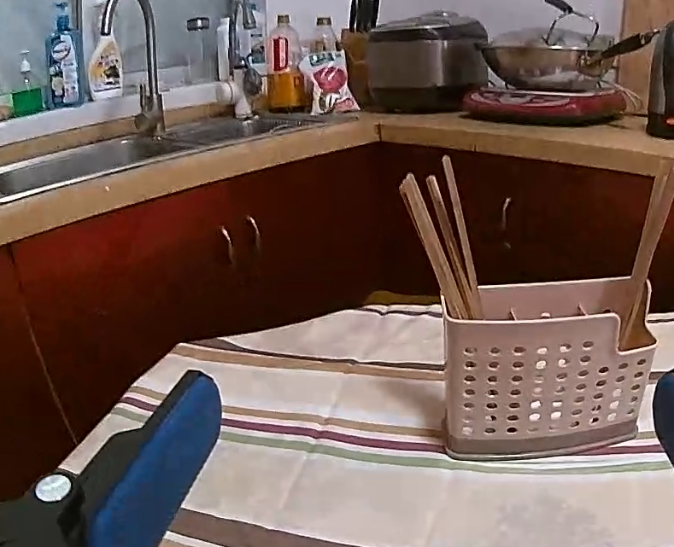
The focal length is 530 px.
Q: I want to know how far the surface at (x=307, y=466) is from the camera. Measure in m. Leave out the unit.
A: 0.460
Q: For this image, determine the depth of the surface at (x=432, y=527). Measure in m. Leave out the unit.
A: 0.379
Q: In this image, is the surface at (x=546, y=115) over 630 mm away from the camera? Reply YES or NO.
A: YES.
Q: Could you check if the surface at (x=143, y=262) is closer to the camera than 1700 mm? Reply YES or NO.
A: YES.
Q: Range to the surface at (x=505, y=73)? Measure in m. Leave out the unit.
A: 1.059
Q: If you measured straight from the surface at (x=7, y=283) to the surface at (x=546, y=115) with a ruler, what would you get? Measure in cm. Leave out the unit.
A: 99.5
